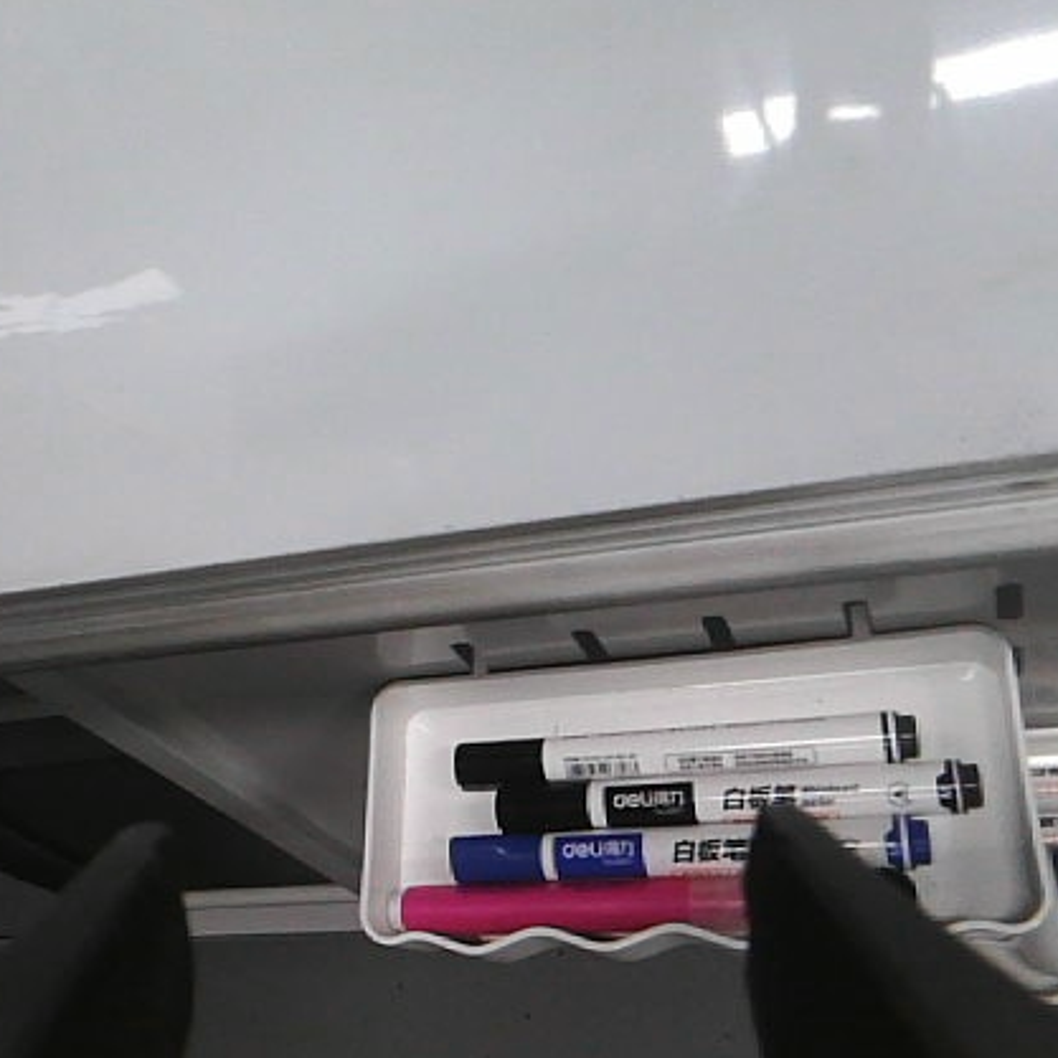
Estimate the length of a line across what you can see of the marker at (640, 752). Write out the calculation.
True size: about 14.4 cm
Edges: (454, 764), (918, 735)
Apparent size = sqrt((918 - 454)^2 + (764 - 735)^2) = 465 px
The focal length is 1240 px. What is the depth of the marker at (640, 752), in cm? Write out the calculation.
Distance = focal length * true size / apparent size = 1240 * 14.4 / 465 = 38.4 cm
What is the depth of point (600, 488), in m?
0.25
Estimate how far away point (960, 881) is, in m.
0.35
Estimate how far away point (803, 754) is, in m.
0.37
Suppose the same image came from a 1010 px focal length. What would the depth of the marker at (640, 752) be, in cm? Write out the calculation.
Distance = focal length * true size / apparent size = 1010 * 14.4 / 465 = 31.3 cm
